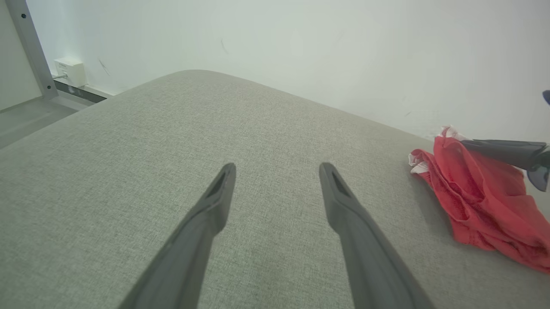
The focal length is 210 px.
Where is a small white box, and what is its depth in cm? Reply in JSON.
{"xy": [69, 67], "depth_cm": 71.9}
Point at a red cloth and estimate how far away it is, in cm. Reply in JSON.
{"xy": [499, 222], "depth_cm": 20.7}
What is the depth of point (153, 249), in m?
0.164
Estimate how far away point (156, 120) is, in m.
0.277
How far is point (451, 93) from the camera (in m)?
0.551
